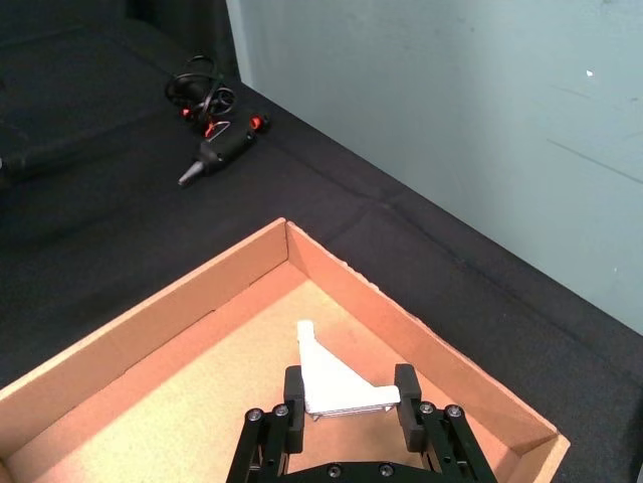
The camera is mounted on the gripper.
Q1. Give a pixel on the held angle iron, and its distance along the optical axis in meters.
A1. column 326, row 381, 0.153 meters

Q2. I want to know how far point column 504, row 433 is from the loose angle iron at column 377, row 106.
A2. I don't see the loose angle iron anywhere in the frame.

